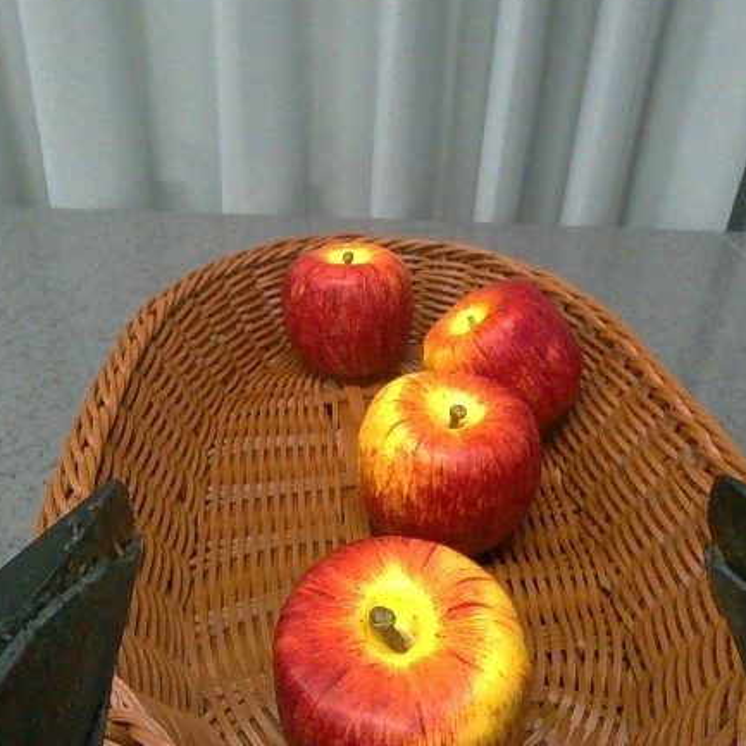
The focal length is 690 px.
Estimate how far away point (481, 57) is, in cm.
60.8
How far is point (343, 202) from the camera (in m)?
0.681
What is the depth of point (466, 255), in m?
0.406
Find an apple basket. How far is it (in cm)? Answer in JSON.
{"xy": [228, 471], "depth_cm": 31.7}
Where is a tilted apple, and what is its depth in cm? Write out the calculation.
Position in the image: (505, 345)
Endpoints: (450, 310), (580, 379)
Size in pixels = √((580 - 450)² + (379 - 310)²) = 147 px
Physical size ≈ 6.5 cm
Distance from the camera = focal length · physical size / size in pixels = 690 · 6.5 / 147 = 30.5 cm
